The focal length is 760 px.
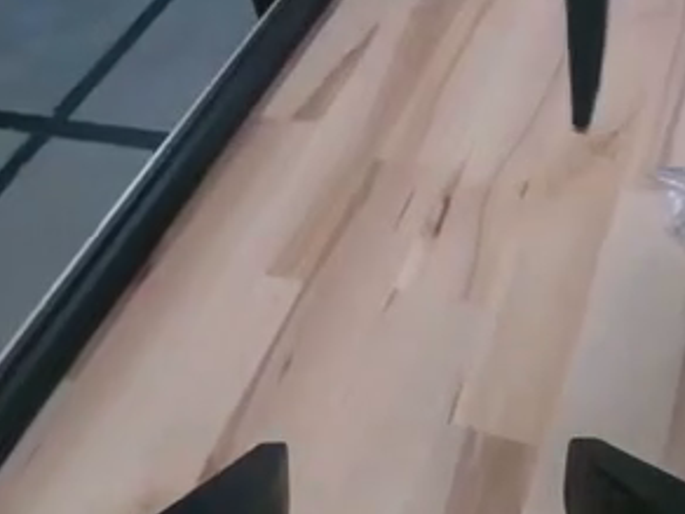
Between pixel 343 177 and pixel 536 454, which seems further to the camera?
pixel 343 177

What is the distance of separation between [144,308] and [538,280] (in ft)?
0.65

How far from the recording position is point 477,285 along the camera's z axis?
0.35m

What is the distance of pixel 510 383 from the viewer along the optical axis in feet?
1.02

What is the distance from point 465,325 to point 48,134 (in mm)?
2082

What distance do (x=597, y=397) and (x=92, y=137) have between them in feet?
6.64

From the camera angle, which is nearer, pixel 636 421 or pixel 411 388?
pixel 636 421

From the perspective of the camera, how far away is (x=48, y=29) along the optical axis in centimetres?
263.0

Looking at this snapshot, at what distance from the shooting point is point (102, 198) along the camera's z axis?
1.92 meters

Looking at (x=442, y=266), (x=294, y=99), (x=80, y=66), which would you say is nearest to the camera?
(x=442, y=266)

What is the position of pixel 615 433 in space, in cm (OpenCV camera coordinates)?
(10.6, 6.8, 28.6)

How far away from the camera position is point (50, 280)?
5.769ft

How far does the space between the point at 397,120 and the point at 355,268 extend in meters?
0.11

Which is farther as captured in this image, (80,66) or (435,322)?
(80,66)

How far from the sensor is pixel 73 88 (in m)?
2.33

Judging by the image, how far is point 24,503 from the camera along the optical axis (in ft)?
1.07

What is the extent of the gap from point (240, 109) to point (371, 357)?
0.690 feet

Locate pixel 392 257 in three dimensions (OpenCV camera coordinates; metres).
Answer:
(0.025, 0.001, 0.377)

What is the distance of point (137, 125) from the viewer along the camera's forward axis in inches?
83.25

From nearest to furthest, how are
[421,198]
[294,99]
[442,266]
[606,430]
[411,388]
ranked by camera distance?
[606,430]
[411,388]
[442,266]
[421,198]
[294,99]

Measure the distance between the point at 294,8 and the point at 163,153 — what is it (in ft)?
0.51

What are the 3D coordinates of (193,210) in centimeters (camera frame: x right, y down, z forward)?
(-8.4, -2.5, 43.5)

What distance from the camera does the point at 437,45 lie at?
0.49 meters
